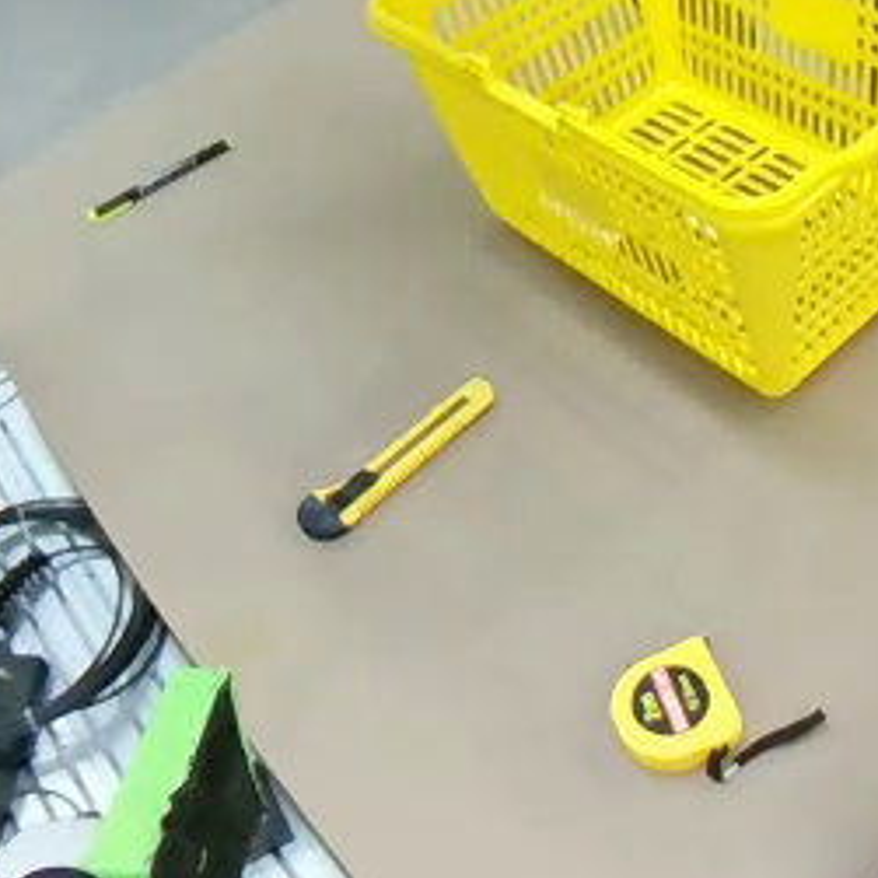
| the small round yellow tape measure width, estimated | 5.8 centimetres. |
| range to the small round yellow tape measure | 60.1 centimetres. |
